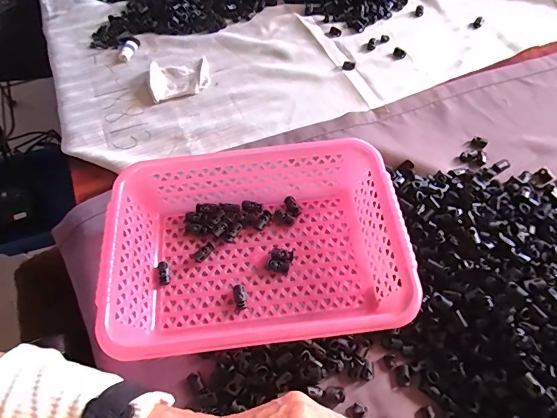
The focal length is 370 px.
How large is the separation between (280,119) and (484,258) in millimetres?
333

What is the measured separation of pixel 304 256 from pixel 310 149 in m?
0.13

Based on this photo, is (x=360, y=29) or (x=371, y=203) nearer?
(x=371, y=203)

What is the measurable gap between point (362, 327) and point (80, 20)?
2.412ft

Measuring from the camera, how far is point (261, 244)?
46.0 centimetres

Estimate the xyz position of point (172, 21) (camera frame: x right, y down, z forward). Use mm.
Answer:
(-188, -333, 655)

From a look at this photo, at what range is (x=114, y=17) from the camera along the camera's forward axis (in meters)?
0.68

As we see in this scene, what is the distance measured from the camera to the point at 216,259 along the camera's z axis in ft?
1.48

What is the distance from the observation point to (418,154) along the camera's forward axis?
517 mm

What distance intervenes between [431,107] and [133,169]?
1.419 ft

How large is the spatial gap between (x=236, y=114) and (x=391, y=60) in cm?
27.7

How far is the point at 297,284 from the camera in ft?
1.42

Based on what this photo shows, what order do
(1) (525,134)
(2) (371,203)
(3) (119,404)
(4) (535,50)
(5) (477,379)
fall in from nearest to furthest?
1. (3) (119,404)
2. (5) (477,379)
3. (2) (371,203)
4. (1) (525,134)
5. (4) (535,50)

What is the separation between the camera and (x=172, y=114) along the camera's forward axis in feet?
1.88

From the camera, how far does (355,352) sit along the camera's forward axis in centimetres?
39.0

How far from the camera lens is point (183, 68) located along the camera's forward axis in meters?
0.61

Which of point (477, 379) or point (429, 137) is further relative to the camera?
point (429, 137)

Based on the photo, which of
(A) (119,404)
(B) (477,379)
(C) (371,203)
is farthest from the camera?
(C) (371,203)

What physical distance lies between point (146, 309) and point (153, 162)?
0.553ft

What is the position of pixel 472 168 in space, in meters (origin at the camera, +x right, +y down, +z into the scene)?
(0.266, -0.055, 0.504)

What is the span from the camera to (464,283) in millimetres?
390

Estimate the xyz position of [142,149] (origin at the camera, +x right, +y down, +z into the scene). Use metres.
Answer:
(-0.198, -0.087, 0.540)

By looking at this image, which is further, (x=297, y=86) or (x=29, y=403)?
(x=297, y=86)
